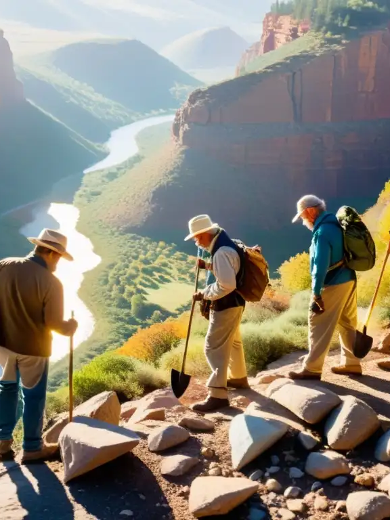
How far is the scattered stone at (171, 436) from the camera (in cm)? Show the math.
Endpoints: (147, 445), (188, 431)
Real span ~ 39.9 cm
Span in pixels = sqrt((188 - 147)**2 + (445 - 431)**2) = 43 px
Focal length ~ 600 px
Depth = focal length * real span / span in pixels = 600 * 39.9 / 43 = 556.7 cm
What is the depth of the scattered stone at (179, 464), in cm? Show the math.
Endpoints: (160, 462), (198, 462)
Real span ~ 32.3 cm
Span in pixels = 198 - 160 = 38 px
Depth = focal length * real span / span in pixels = 600 * 32.3 / 38 = 510.0 cm
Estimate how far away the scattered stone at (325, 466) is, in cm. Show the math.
Endpoints: (305, 469), (349, 464)
Real span ~ 36.1 cm
Span in pixels = sqrt((349 - 305)**2 + (469 - 464)**2) = 44 px
Depth = focal length * real span / span in pixels = 600 * 36.1 / 44 = 492.3 cm
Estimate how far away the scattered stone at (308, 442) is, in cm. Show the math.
Endpoints: (298, 433), (315, 447)
Real span ~ 19.7 cm
Span in pixels = sqrt((315 - 298)**2 + (447 - 433)**2) = 22 px
Depth = focal length * real span / span in pixels = 600 * 19.7 / 22 = 537.3 cm
